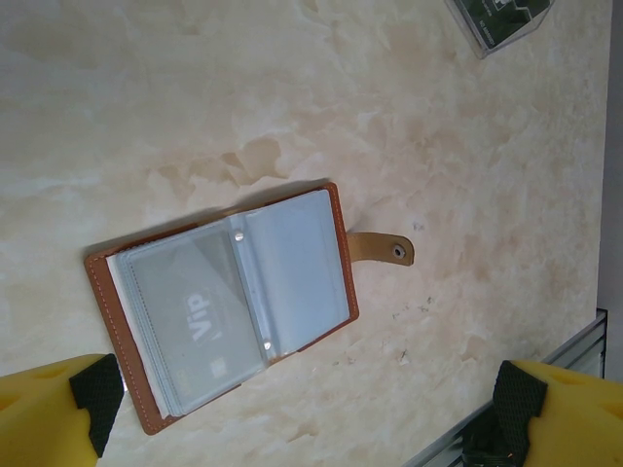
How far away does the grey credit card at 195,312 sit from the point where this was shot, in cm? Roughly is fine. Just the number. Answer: 21
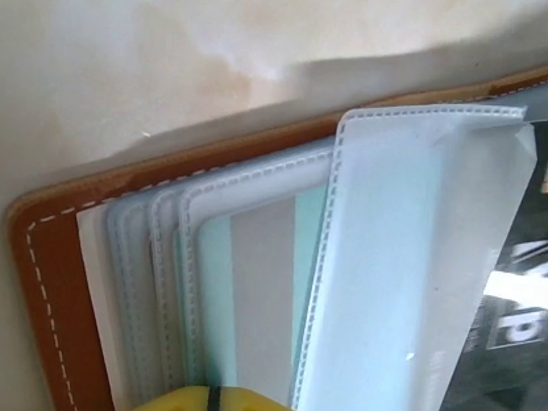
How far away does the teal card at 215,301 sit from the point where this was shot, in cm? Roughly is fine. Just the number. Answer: 9
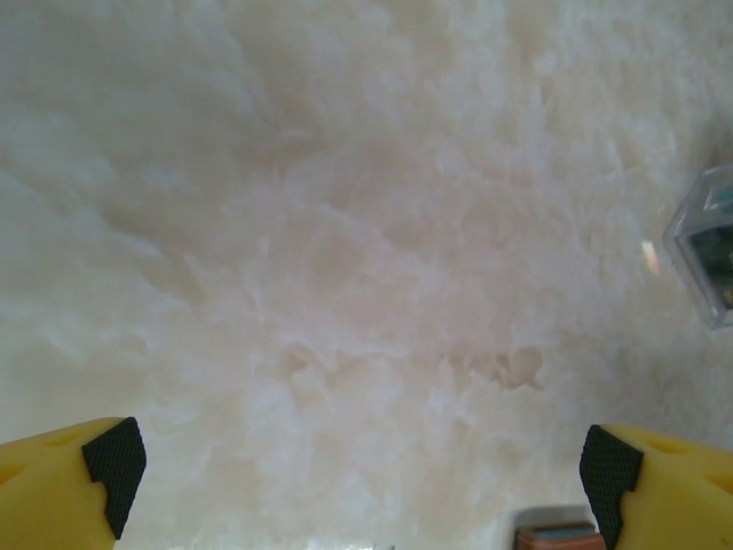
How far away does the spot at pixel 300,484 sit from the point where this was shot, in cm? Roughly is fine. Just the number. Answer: 21
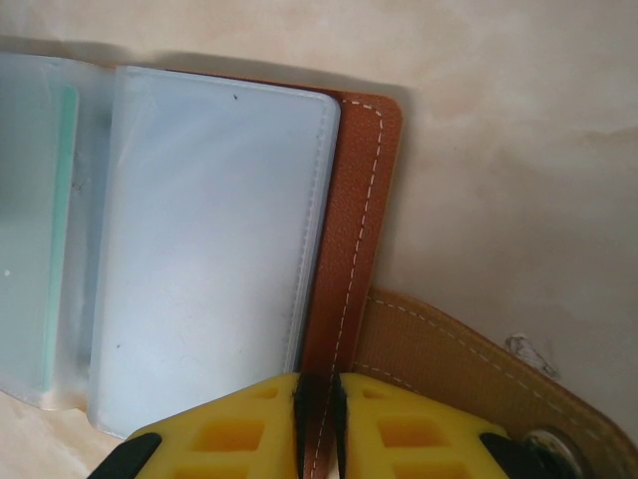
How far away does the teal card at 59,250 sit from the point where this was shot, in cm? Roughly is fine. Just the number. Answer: 10
